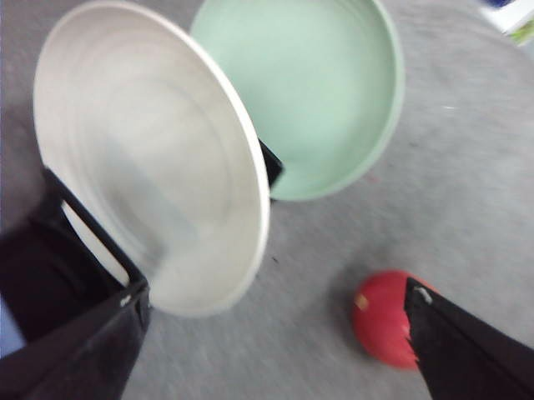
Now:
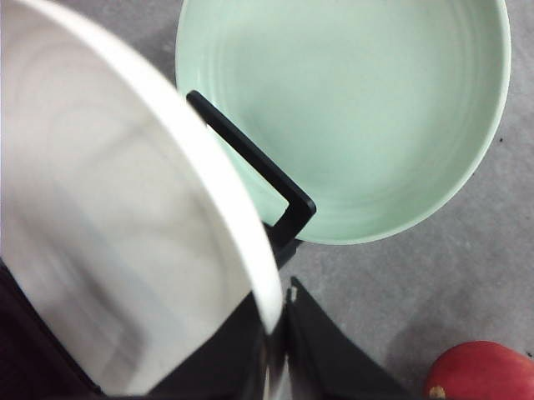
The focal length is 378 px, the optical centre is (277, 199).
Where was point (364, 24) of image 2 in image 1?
[320, 51]
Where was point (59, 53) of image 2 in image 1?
[146, 47]
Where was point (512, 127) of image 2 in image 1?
[425, 137]
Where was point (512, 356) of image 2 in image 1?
[410, 275]
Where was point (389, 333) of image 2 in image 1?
[331, 271]
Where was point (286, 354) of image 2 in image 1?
on the gripper
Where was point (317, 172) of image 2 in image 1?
[285, 150]
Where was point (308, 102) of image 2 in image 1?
[280, 101]
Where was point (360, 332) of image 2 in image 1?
[311, 269]
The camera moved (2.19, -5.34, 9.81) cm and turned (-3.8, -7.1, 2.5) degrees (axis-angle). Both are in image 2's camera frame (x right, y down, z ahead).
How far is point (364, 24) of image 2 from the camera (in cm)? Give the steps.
Match in image 1: (320, 51)
Lens distortion: small
Corrected for the turn = (320, 51) rotated by (3.8, 7.1, -2.5) degrees = (363, 15)
Shift in y = 15 - 24 = -9 px, too small to triangulate
Depth by eye: about 22.2 cm
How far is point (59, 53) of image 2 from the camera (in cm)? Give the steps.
Match in image 1: (146, 47)
Lens distortion: small
Corrected for the turn = (146, 47) rotated by (3.8, 7.1, -2.5) degrees = (187, 28)
Shift in x = 187 - 59 = 128 px
Pixels from centre = 187 - 277 = -90 px
Depth = (focal length * move right - pixels from centre * move ahead) / shift = (378 * 2.19 - (-90) * 9.81) / 128 = (827.82 - (-882.9)) / 128 = 1710.72 / 128 = 13.4 cm
